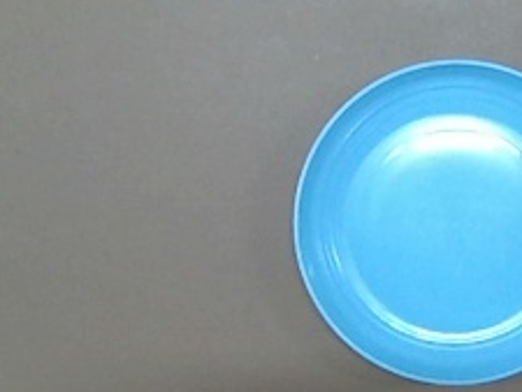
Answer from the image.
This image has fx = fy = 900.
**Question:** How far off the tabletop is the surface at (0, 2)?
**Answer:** 0.0 inches.

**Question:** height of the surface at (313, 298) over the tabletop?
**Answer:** 1.0 inches.

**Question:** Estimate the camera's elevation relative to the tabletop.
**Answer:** 22.5 inches.

